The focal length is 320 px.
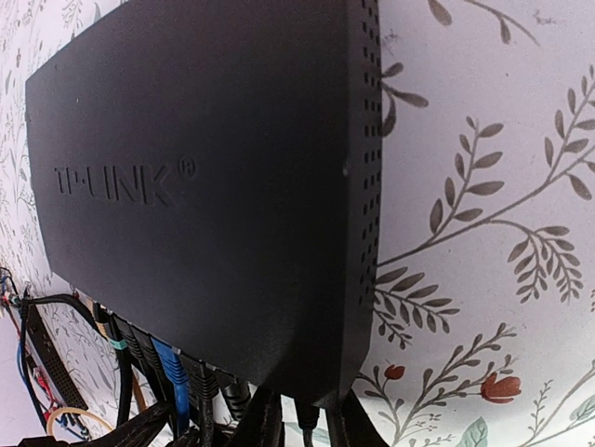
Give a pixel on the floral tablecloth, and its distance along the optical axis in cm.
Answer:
(483, 186), 6.0 cm

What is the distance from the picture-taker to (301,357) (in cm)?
6.3

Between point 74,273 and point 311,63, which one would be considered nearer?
point 311,63

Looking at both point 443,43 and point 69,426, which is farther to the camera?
point 69,426

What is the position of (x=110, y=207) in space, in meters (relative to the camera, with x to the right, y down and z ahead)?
(-0.056, -0.004, 0.082)

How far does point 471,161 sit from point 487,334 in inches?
1.71

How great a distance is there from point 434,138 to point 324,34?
0.03 m

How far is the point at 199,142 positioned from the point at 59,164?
0.260 feet

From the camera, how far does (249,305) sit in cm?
6.6

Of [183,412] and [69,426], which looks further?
[69,426]

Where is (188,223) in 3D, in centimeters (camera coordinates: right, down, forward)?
(-2.5, 0.1, 6.7)

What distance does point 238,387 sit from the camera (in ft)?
0.31

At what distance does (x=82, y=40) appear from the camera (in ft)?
0.24

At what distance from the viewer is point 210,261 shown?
0.221ft

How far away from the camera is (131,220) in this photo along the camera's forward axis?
0.08 meters

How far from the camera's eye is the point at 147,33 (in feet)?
0.20

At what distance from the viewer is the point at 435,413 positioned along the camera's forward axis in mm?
79

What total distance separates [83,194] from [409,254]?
10.2 centimetres
